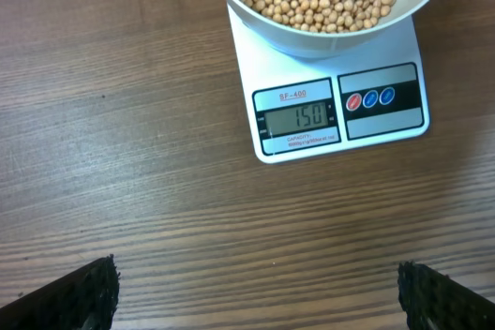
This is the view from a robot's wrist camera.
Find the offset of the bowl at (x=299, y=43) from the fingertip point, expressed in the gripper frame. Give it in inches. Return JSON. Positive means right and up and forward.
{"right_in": 0.8, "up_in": 2.3, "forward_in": 5.4}

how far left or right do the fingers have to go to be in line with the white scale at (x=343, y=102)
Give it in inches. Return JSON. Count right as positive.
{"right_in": 2.6}

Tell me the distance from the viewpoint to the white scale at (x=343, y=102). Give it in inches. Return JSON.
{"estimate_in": 10.1}

